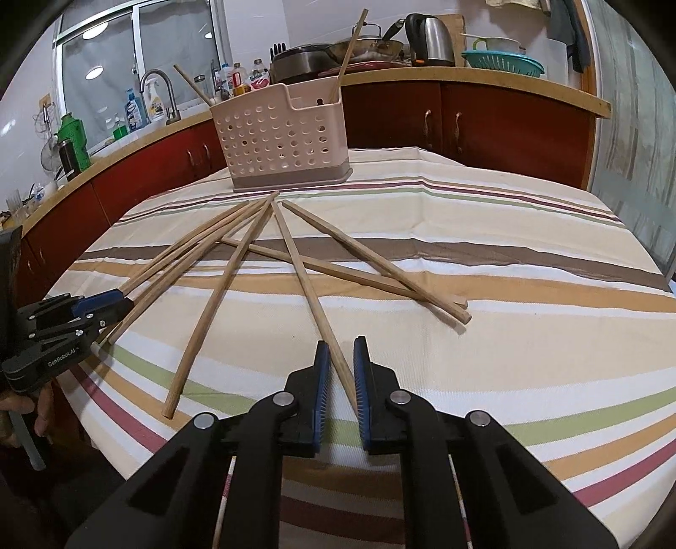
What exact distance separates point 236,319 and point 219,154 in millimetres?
909

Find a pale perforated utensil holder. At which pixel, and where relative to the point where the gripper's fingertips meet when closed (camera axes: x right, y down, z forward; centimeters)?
(280, 141), offset (-7.6, -22.1, 16.1)

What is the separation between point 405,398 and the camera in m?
0.07

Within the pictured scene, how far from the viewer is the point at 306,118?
0.27 meters

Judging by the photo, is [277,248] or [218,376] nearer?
[218,376]

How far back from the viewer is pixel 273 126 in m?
0.28

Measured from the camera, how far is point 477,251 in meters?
0.17

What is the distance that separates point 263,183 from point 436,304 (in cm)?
30.4

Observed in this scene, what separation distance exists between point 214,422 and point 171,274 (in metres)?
0.20

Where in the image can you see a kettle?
(428, 35)

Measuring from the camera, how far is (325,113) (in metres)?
0.26

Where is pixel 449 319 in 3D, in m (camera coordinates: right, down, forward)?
(0.062, 0.019, 0.136)

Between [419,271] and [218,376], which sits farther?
[419,271]

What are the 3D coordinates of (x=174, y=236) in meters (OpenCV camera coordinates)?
(-0.214, -0.063, 0.284)

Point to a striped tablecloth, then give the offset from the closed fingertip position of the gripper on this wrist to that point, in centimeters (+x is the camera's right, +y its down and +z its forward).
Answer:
[528,261], offset (14.4, -5.4, 3.0)

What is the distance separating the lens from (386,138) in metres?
0.66

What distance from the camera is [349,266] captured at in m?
0.18

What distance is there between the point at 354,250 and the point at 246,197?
0.22 m

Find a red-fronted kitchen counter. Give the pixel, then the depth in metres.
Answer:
(486,113), 0.424 metres

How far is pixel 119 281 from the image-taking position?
230mm

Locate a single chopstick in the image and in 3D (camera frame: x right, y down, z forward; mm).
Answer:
[303,278], at (-24, -4, 175)

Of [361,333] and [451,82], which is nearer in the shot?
[361,333]
